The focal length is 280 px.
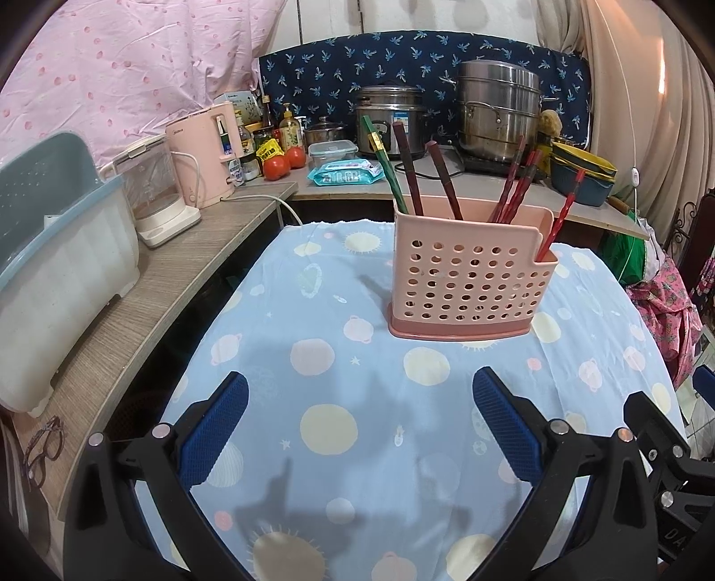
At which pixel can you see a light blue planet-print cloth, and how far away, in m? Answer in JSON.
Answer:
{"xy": [357, 402], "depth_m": 0.248}

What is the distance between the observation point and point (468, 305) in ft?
0.889

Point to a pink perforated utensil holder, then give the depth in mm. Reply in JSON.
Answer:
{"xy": [469, 277], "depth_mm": 250}

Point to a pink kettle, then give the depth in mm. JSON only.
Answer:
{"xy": [205, 152], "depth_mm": 516}

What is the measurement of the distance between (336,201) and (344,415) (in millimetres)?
540

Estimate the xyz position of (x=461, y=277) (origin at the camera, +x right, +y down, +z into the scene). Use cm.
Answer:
(9.9, -1.2, 25.1)

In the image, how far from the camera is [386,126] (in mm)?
750

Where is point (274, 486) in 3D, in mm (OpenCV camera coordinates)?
(-72, 168, 183)

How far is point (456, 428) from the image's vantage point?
0.714ft

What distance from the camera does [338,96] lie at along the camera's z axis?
3.142ft

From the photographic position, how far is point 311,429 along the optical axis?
22.7 centimetres

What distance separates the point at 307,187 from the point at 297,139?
0.423 m

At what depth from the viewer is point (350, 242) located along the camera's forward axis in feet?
1.524

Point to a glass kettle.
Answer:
(156, 192)

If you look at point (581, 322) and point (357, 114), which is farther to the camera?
point (357, 114)

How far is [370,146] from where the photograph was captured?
0.810 m

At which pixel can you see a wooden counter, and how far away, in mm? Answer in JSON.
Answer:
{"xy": [178, 286], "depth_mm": 336}

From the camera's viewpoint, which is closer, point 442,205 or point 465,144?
point 442,205

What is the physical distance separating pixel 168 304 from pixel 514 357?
440 mm

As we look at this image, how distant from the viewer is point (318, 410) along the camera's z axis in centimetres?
24.2

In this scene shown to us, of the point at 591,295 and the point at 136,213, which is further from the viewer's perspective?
the point at 136,213

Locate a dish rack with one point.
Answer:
(58, 268)

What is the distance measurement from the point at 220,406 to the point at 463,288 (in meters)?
0.237
